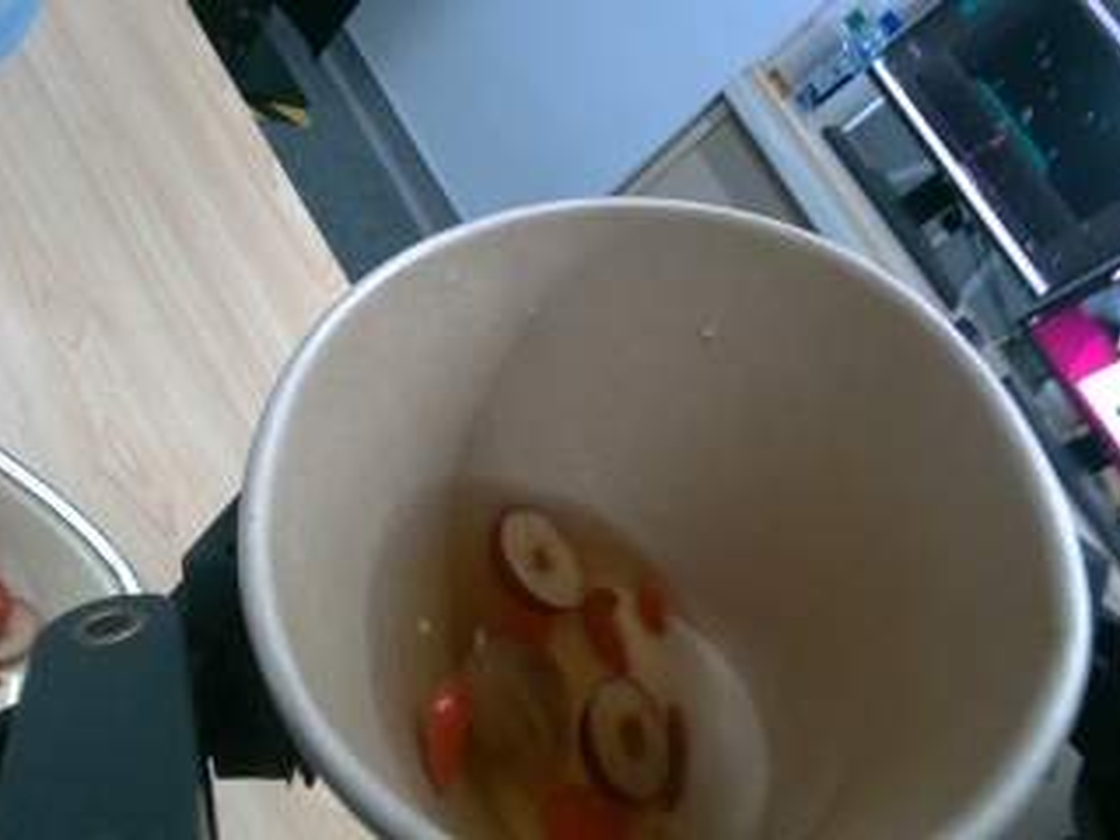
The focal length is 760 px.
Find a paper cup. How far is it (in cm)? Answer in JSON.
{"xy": [677, 526], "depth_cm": 13.5}
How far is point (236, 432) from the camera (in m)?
0.384
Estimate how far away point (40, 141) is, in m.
0.390
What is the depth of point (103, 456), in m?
0.330
